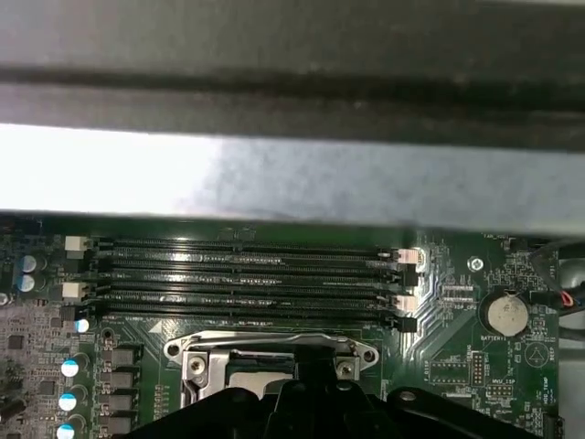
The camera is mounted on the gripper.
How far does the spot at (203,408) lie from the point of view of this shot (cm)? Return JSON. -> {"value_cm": 10.0}
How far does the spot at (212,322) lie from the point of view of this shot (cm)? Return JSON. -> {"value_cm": 17.3}
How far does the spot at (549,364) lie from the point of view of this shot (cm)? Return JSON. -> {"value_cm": 17.9}
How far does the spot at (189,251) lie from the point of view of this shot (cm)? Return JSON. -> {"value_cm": 17.3}
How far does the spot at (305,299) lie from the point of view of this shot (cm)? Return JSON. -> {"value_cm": 17.4}
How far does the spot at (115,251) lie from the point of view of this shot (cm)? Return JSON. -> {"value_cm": 17.0}
